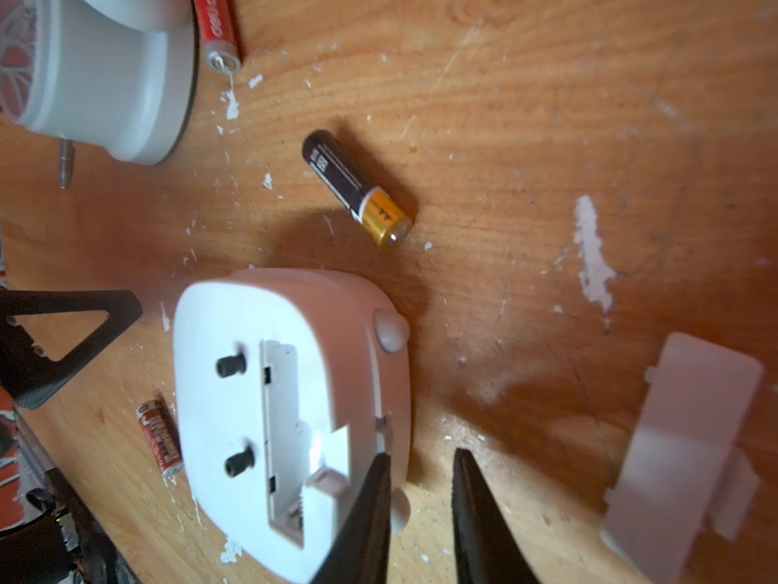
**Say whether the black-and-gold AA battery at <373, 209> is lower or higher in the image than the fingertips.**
Higher.

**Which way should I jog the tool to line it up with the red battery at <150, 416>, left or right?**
Left.

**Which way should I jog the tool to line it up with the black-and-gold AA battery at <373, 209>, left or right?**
Left.

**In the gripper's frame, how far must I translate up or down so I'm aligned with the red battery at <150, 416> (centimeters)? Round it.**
Down 9 cm.

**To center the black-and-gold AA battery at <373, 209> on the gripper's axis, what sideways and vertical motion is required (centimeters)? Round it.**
Left 2 cm, up 6 cm.

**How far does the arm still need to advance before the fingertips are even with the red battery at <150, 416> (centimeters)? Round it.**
10 cm.

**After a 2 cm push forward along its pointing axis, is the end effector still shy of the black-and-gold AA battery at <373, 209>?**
Yes.

